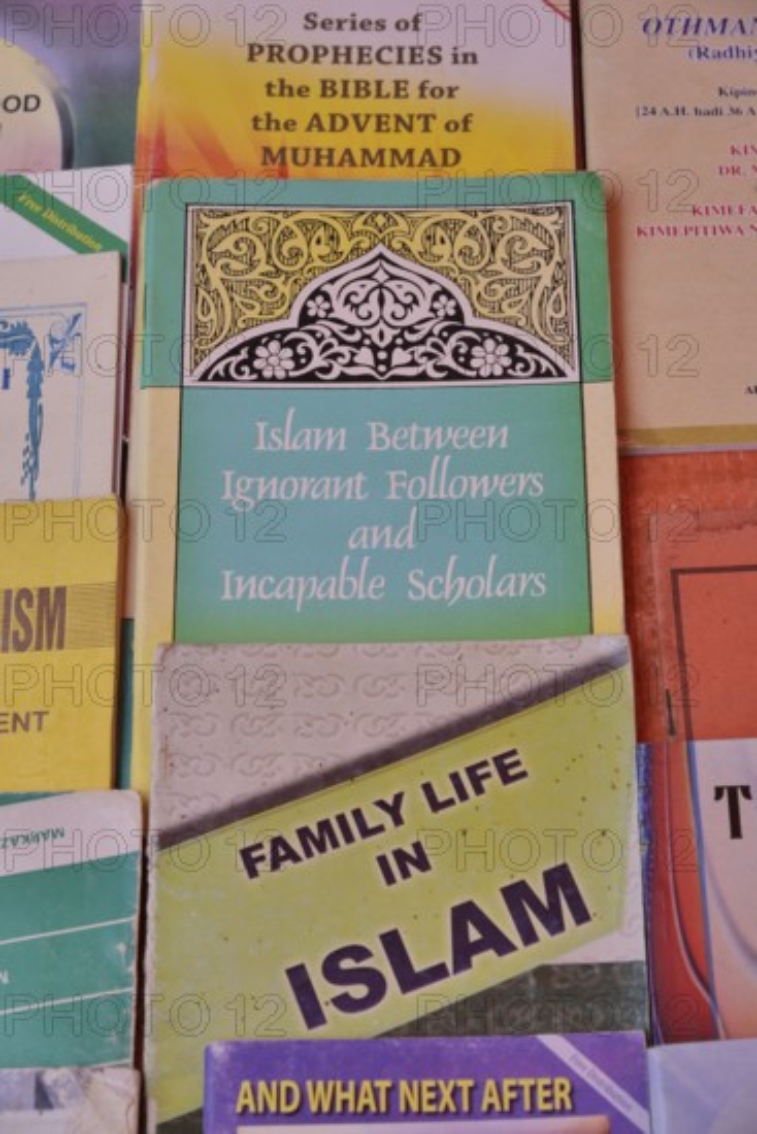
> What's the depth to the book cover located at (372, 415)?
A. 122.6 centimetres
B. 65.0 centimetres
B
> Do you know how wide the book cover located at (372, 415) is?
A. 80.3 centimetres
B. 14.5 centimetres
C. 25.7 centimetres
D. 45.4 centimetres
B
